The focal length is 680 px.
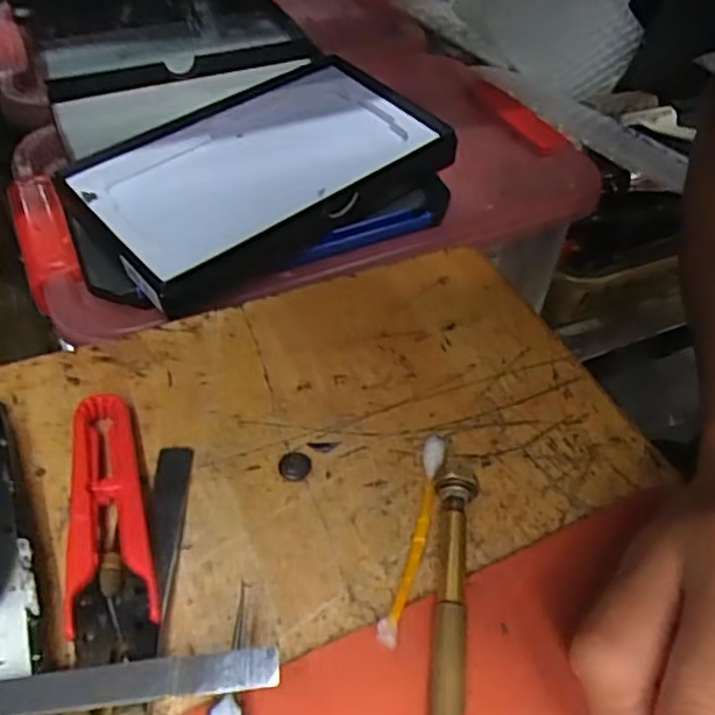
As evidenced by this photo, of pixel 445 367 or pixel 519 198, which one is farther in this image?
pixel 519 198

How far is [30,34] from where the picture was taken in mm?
467

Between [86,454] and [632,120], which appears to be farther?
[632,120]

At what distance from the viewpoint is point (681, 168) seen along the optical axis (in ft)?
1.464

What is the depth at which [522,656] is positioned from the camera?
0.181 m

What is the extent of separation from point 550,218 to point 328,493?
0.749 ft

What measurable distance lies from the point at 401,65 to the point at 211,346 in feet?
1.004

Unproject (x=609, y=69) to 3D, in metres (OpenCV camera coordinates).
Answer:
(0.208, -0.238, 0.559)

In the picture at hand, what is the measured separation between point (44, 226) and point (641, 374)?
703 millimetres

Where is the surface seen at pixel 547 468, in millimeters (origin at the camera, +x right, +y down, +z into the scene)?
(64, 38, 229)

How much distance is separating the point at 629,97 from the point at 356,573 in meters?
0.501

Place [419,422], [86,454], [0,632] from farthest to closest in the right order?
[419,422] → [86,454] → [0,632]

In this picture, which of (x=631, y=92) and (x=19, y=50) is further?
(x=631, y=92)

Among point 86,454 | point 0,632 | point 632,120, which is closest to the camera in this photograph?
point 0,632

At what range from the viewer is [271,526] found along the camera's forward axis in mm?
211

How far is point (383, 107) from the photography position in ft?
1.187

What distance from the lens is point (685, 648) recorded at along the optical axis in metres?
0.135

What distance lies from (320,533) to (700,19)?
0.547m

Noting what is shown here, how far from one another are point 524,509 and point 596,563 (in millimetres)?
29

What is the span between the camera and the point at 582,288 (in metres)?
0.480

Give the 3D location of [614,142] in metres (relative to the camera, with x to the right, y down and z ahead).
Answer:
(0.167, -0.140, 0.440)

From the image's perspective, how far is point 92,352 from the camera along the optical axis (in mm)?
257

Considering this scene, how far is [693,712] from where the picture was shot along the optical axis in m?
0.125
